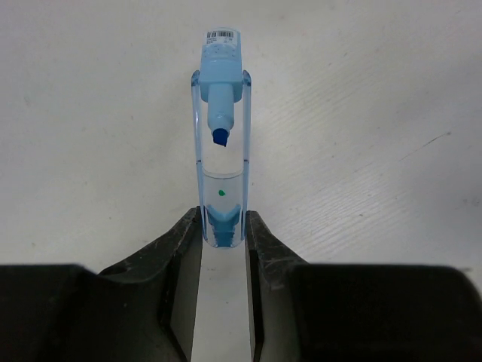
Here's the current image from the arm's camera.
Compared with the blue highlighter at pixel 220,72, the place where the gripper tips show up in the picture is lower.
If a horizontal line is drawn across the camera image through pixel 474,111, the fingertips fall below it.
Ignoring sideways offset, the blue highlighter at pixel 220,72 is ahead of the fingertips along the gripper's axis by 3 cm.
